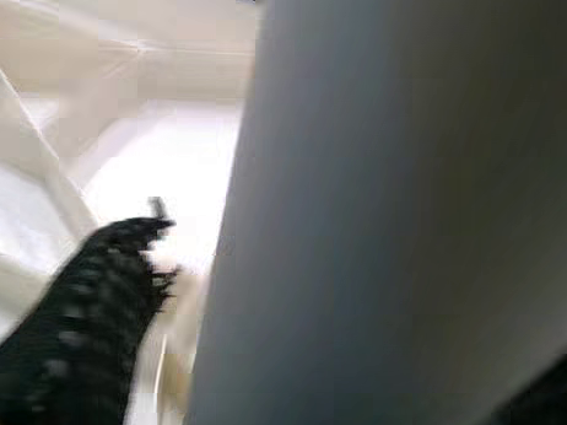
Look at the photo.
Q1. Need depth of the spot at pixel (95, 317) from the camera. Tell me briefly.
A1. Around 6.7 centimetres.

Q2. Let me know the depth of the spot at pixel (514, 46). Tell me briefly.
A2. It's about 4.5 centimetres away.

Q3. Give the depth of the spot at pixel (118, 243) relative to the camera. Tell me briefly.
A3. 8.6 centimetres or so.

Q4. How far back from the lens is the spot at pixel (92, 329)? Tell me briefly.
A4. Approximately 6.5 centimetres.

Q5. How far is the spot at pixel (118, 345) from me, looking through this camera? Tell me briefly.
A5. It's roughly 6.9 centimetres from the lens.

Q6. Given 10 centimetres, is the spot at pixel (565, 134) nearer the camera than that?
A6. yes

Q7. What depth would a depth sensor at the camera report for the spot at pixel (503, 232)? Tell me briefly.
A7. 5.3 centimetres.

